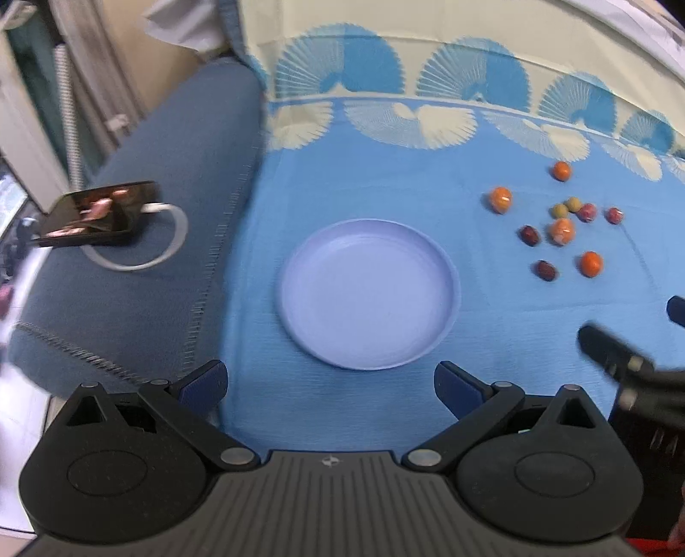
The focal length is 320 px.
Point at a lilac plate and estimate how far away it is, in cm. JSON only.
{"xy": [369, 292], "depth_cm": 37.2}
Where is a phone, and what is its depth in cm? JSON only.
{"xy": [101, 215], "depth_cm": 25.1}
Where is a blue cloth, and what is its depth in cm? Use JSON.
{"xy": [517, 324], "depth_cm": 33.1}
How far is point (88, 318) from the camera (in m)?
0.213
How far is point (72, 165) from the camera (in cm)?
49.1
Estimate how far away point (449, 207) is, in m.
0.447
